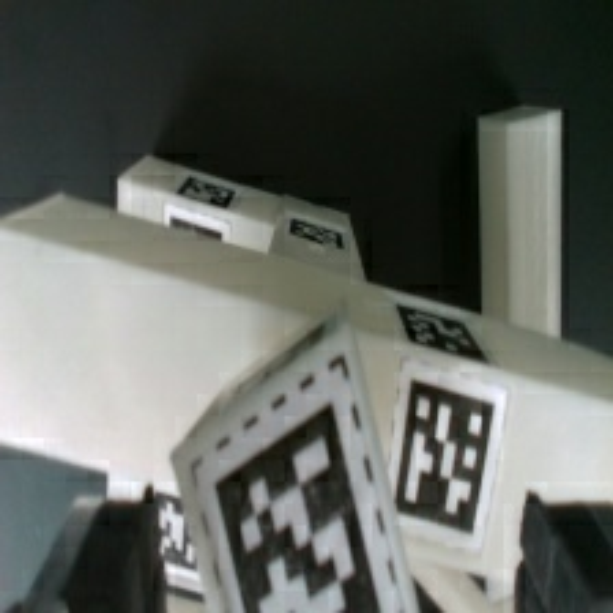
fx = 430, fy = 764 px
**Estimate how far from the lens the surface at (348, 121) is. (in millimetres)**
187 millimetres or so.

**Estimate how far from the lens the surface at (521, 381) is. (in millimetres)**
99 millimetres or so.

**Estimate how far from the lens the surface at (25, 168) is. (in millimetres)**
191 millimetres or so.

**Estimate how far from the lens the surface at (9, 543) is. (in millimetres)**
217 millimetres or so.

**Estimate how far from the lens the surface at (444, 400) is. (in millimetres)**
99 millimetres or so.

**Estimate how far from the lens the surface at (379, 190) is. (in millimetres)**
191 millimetres or so.

